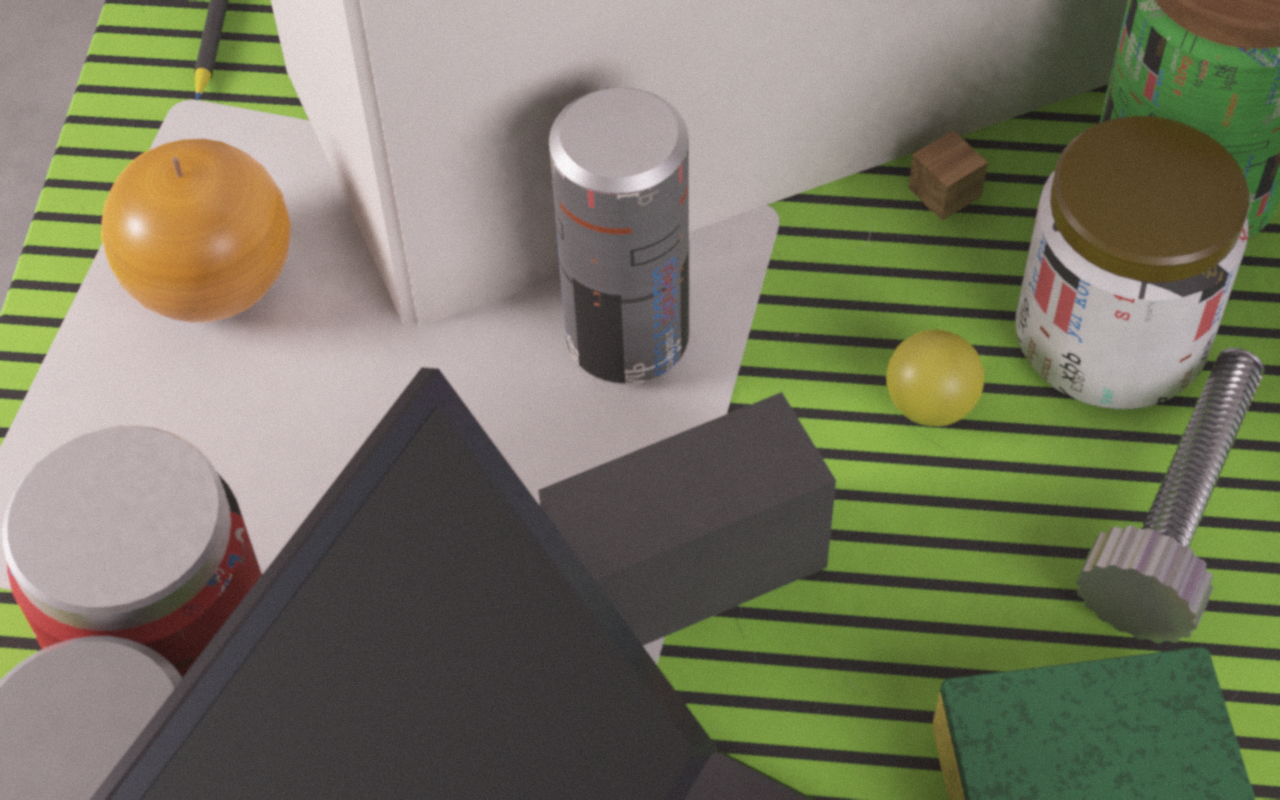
(1) Can you tell how far the surface at (x=355, y=719) is from the camera?
Solution: 26 in.
(2) Compute the norm of the vector from the block located at (x=701, y=518) to the jar located at (x=1132, y=261).
Solution: 8 in.
(3) How far is the ball located at (x=935, y=377) from me, looking through this camera?
Solution: 34 in.
(4) How far does the surface at (x=179, y=207) lie from the point of view of this shot?
Solution: 34 in.
(5) How far away does the block located at (x=701, y=518) sit from the point where this was shot?
Solution: 31 in.
(6) how far is it the bolt located at (x=1157, y=556) to the ball located at (x=935, y=377)
Solution: 5 in.
(7) How far off is the bolt located at (x=1157, y=556) from whoever took this picture?
Solution: 32 in.
(8) How far does the camera sit from the jar located at (x=1132, y=261)?
Solution: 32 in.
